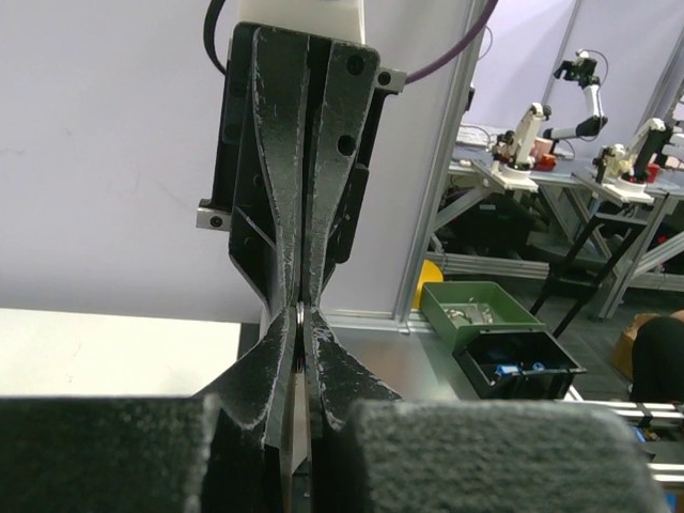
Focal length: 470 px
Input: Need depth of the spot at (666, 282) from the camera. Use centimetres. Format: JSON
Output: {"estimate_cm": 288.6}
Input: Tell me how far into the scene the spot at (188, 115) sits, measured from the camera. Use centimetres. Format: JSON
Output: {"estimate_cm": 74.8}
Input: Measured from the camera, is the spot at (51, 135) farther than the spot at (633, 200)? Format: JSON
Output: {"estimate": false}
